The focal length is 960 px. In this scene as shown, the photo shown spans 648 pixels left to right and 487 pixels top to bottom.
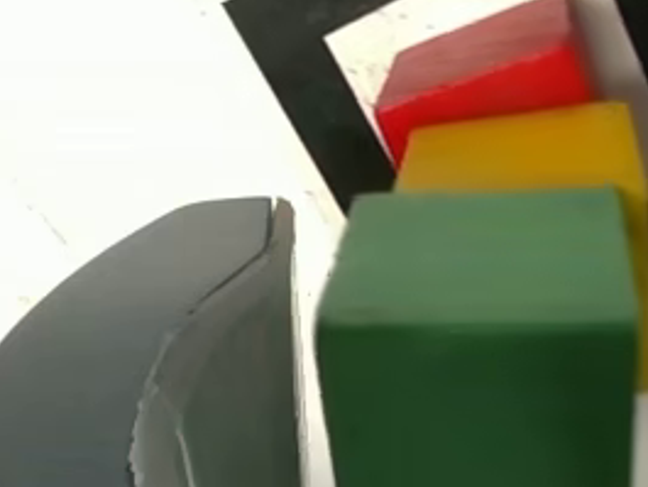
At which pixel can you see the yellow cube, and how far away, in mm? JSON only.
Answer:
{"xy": [524, 150], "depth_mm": 168}

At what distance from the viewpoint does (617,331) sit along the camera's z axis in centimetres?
11.4

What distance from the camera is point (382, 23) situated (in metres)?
0.22

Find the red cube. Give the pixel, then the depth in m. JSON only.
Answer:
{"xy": [487, 77], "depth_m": 0.183}

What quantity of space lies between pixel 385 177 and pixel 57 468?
0.569ft

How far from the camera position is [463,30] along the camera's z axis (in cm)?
21.5

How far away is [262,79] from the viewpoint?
236 mm

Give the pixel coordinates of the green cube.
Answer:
(487, 397)

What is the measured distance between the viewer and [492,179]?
161mm

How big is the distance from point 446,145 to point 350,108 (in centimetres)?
6.2

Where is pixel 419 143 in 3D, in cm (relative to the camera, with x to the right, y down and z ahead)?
(1.8, -1.9, 18.2)

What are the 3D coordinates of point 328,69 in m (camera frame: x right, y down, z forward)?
(0.001, -0.041, 0.232)

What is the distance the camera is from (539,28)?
0.19 m

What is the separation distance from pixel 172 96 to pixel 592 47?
0.10 m

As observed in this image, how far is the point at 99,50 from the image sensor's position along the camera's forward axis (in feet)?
0.79

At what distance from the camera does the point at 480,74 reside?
0.18 metres

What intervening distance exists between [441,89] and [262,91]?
6.4cm
